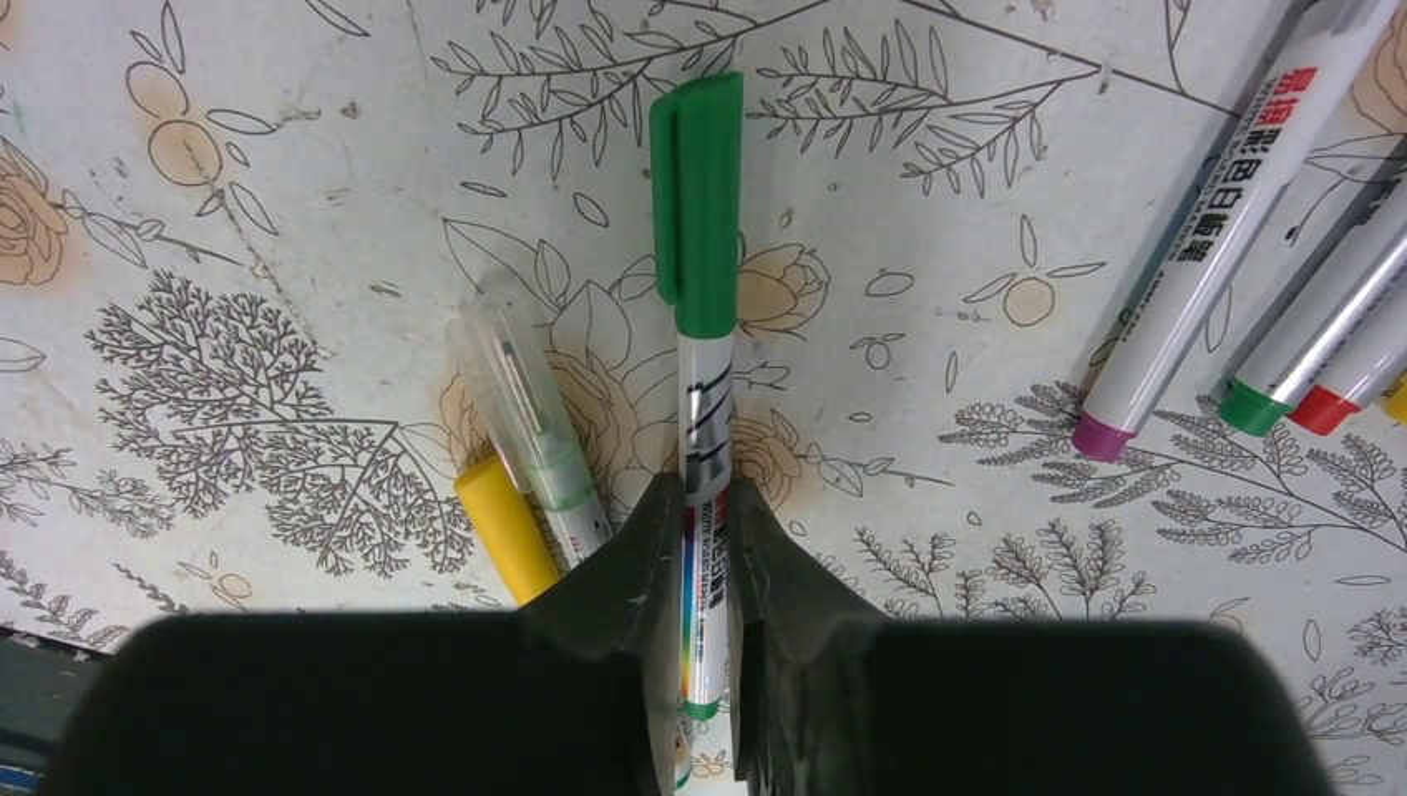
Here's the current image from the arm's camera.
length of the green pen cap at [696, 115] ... 4.1 centimetres
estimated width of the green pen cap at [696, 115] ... 1.4 centimetres
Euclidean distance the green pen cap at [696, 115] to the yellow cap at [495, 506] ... 8.5 centimetres
